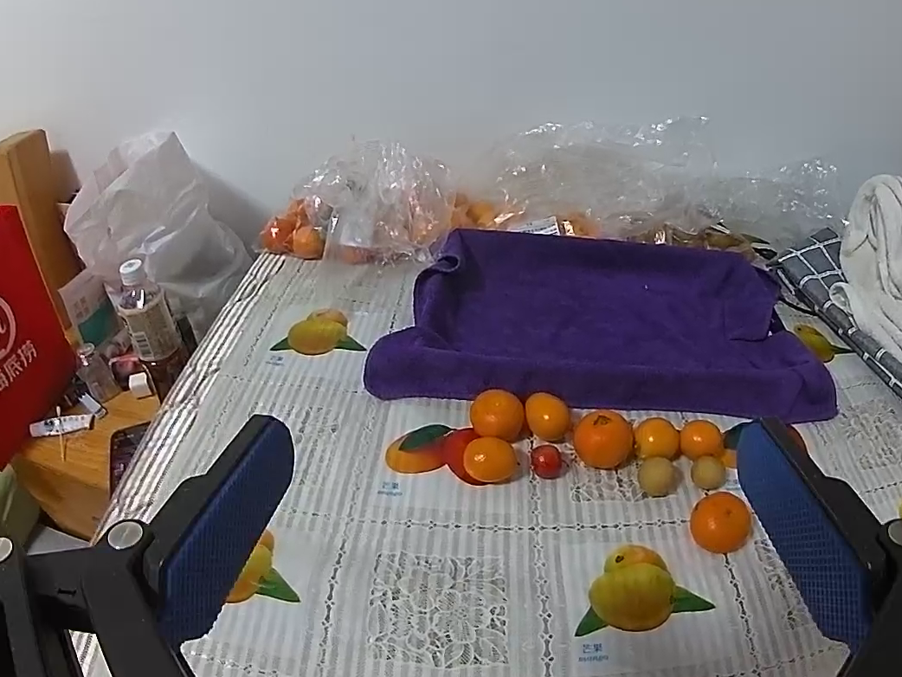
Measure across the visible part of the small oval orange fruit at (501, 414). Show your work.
True size ≈ 3.9 cm
Opposite edges: (470, 409), (524, 418)
Apparent size = √((524 - 470)² + (418 - 409)²) = 55 px
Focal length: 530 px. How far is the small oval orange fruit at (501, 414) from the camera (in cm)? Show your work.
Depth = focal length · true size / apparent size = 530 · 3.9 / 55 = 37.6 cm
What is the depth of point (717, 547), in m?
0.287
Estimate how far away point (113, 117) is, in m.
0.613
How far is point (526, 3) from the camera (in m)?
0.568
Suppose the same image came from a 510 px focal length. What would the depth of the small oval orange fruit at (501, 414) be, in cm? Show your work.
Depth = focal length · true size / apparent size = 510 · 3.9 / 55 = 36.2 cm
